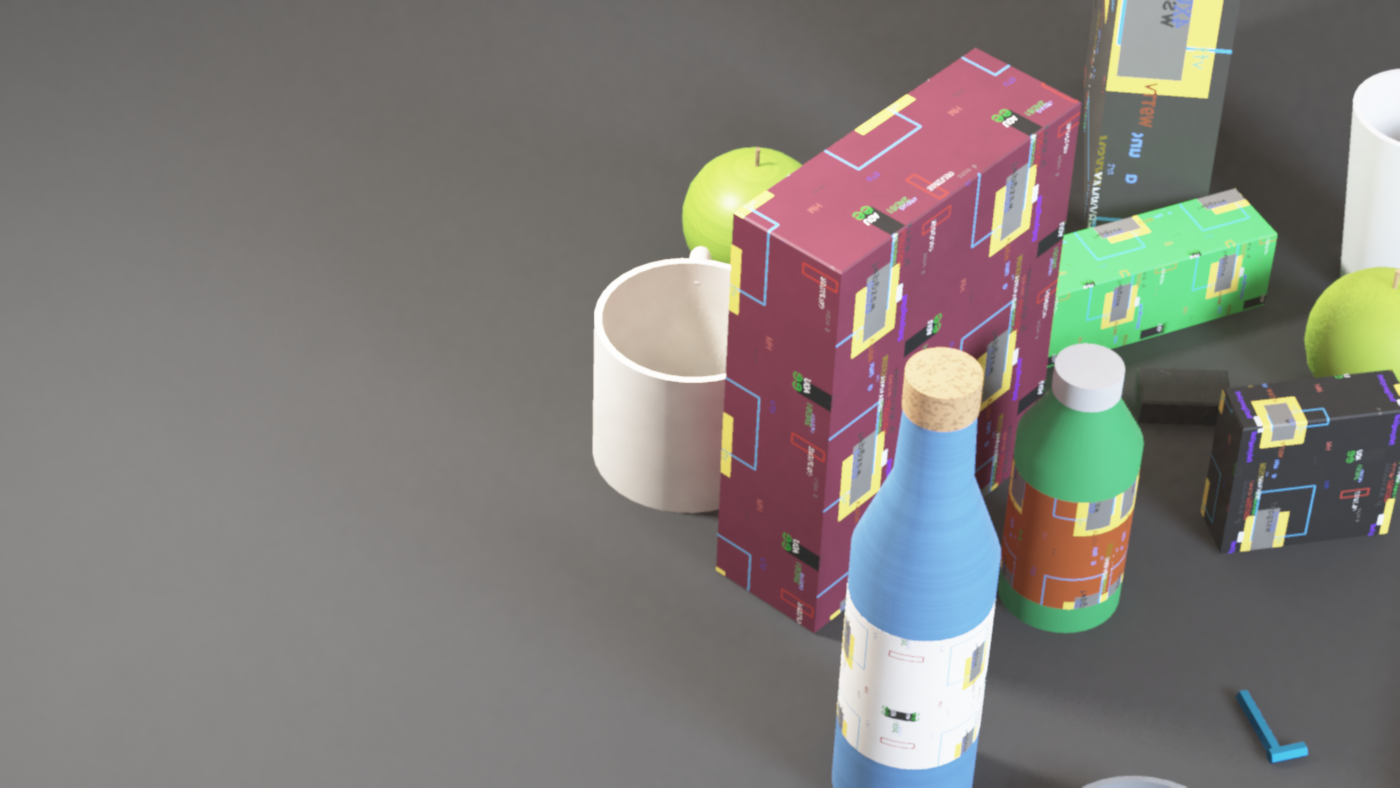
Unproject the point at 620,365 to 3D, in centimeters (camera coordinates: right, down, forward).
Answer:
(-3.6, -1.3, 153.6)

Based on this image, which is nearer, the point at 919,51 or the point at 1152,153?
the point at 1152,153

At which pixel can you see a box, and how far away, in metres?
(1304, 461), 1.538 metres

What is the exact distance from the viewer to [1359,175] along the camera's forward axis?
1662 mm

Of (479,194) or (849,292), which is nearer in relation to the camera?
(849,292)

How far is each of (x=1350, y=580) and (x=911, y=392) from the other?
347mm

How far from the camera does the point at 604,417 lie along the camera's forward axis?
1570 mm

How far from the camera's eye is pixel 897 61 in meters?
1.852

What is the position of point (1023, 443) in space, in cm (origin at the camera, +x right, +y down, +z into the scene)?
(14.0, 2.2, 147.9)

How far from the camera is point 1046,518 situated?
148.6 centimetres

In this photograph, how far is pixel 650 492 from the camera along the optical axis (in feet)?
5.164

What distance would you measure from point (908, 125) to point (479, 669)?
0.996 ft

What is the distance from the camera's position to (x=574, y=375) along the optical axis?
1.649 m

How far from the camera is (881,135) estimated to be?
4.771ft

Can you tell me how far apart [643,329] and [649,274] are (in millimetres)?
33

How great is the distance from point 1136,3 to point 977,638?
39.5 centimetres

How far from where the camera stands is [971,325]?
149.7 centimetres
